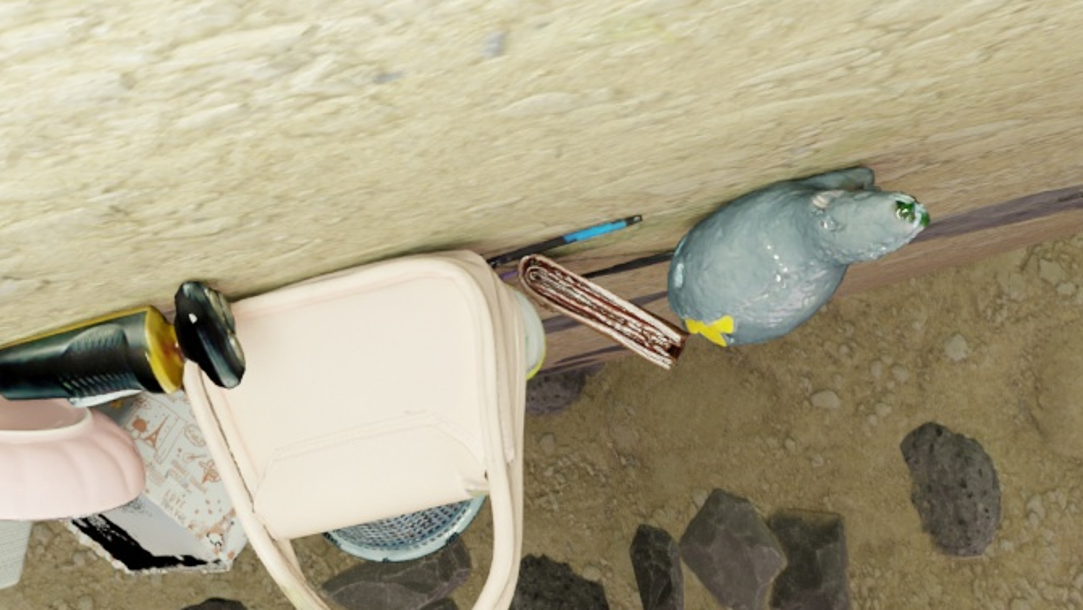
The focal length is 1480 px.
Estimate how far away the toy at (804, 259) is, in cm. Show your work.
Edge pixels: (682, 324), (874, 178)
Physical size across the line of sight: about 15.6 cm
Apparent size = sqrt((874 - 682)^2 + (324 - 178)^2) = 241 px
Depth = focal length * physical size / apparent size = 1480 * 15.6 / 241 = 95.8 cm
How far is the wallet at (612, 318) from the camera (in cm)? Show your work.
Edge pixels: (517, 267), (681, 353)
Physical size across the line of sight: about 12.6 cm
Apparent size = sqrt((681 - 517)^2 + (353 - 267)^2) = 185 px
Depth = focal length * physical size / apparent size = 1480 * 12.6 / 185 = 100.8 cm
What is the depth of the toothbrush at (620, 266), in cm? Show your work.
Edge pixels: (584, 276), (672, 252)
Physical size across the line of sight: about 7.0 cm
Apparent size = sqrt((672 - 584)^2 + (276 - 252)^2) = 91 px
Depth = focal length * physical size / apparent size = 1480 * 7.0 / 91 = 113.8 cm
